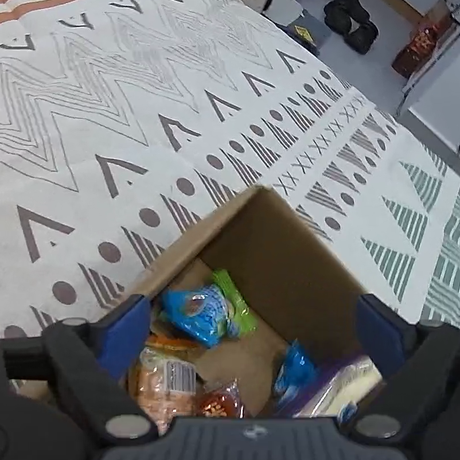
(1) Could you tell me the width of the blue packet at (199, 312) (meters)?
Solution: 0.037 m
(2) Give me the range from the camera to the cardboard box. (in meters)
Solution: 0.268 m
